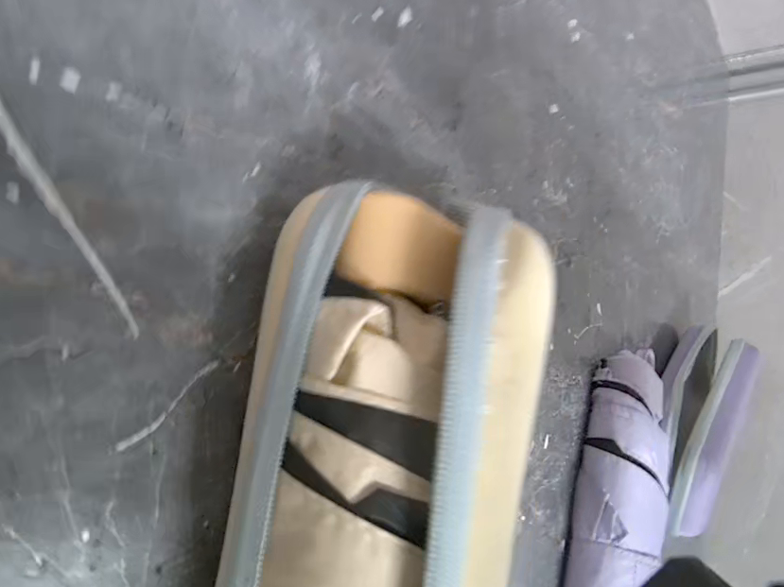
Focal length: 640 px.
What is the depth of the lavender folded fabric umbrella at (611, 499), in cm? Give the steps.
Real size ≈ 5.3 cm
Endpoints: (573, 494), (668, 507)
Apparent size = √((668 − 573)² + (507 − 494)²) = 96 px
Depth = focal length × real size ÷ apparent size = 640 × 5.3 ÷ 96 = 35.3 cm
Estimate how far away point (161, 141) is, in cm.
14.5
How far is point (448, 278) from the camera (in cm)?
14.3
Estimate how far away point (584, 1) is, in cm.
35.5
